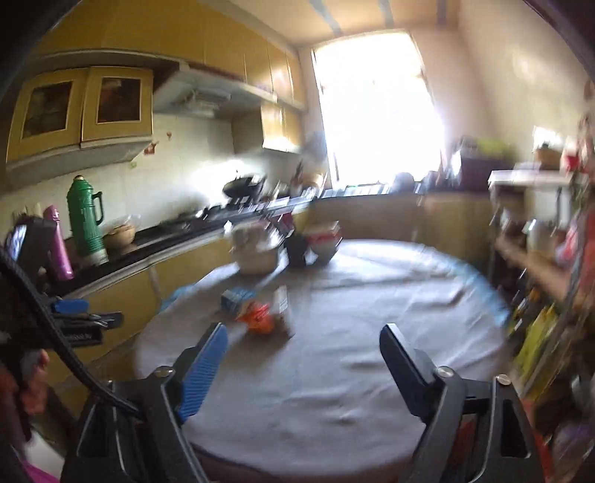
The image puts the orange wrapper seen at (x=260, y=317) at a depth of 0.408 metres.
In this image, the depth of pixel (x=114, y=295) is roughly 0.536 metres.
Pixel (x=457, y=238) has a depth from the camera of 1.361 metres.
In the comparison between pixel (x=171, y=323) and pixel (x=132, y=212), the closer to the camera is pixel (x=171, y=323).
